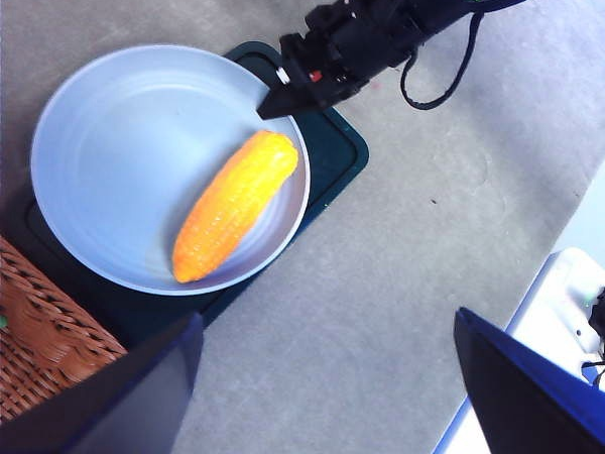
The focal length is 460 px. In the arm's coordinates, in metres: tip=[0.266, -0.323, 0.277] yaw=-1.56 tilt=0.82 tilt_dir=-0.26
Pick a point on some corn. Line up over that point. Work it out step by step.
Corn: pixel (235, 203)
Where the gripper would land: (240, 384)
Gap right in the picture ≈ -0.019 m
Gap up in the picture ≈ 0.122 m
Picture right, in the arm's axes = (cos(yaw), sin(yaw)) = (cos(-1.56), sin(-1.56)) = (0.011, -1.000)
Picture up, in the arm's axes = (-sin(yaw), cos(yaw)) = (1.000, 0.011)
Move = gap right × picture right + gap up × picture up = -0.019 × (0.011, -1.000) + 0.122 × (1.000, 0.011) = (0.122, 0.020) m
Target = tip + move = (0.266, -0.323) + (0.122, 0.020) = (0.388, -0.303) m
Distance to move = √(0.122² + 0.020²) = 0.124 m
Lined up before moving (within 0.02 m)? 0.124 ≥ 0.02, so no
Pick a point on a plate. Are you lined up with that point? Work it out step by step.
Plate: pixel (121, 161)
Where the gripper would land: (240, 384)
Gap right in the picture ≈ -0.108 m
Gap up in the picture ≈ 0.162 m
Picture right, in the arm's axes = (cos(yaw), sin(yaw)) = (cos(-1.56), sin(-1.56)) = (0.011, -1.000)
Picture up, in the arm's axes = (-sin(yaw), cos(yaw)) = (1.000, 0.011)
Move = gap right × picture right + gap up × picture up = -0.108 × (0.011, -1.000) + 0.162 × (1.000, 0.011) = (0.161, 0.110) m
Target = tip + move = (0.266, -0.323) + (0.161, 0.110) = (0.427, -0.213) m
Distance to move = √(0.161² + 0.110²) = 0.195 m
Lined up (within 0.02 m)? 0.195 ≥ 0.02, so no
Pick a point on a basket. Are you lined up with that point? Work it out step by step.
Basket: pixel (39, 343)
Where the gripper would land: (240, 384)
Gap right in the picture ≈ -0.130 m
Gap up in the picture ≈ 0.019 m
Picture right, in the arm's axes = (cos(yaw), sin(yaw)) = (cos(-1.56), sin(-1.56)) = (0.011, -1.000)
Picture up, in the arm's axes = (-sin(yaw), cos(yaw)) = (1.000, 0.011)
Move = gap right × picture right + gap up × picture up = -0.130 × (0.011, -1.000) + 0.019 × (1.000, 0.011) = (0.018, 0.130) m
Target = tip + move = (0.266, -0.323) + (0.018, 0.130) = (0.284, -0.193) m
Distance to move = √(0.018² + 0.130²) = 0.131 m
Lined up (within 0.02 m)? 0.131 ≥ 0.02, so no
